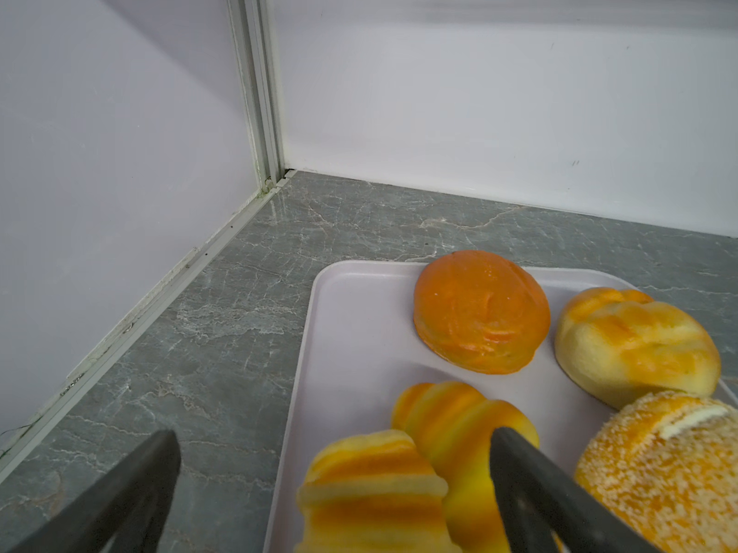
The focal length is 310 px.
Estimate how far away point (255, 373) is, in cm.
22.8
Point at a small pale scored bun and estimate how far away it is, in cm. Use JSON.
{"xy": [633, 348], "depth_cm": 18.3}
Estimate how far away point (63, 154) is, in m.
0.244
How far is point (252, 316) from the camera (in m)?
0.265
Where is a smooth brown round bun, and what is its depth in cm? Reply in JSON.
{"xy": [480, 302], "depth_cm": 20.4}
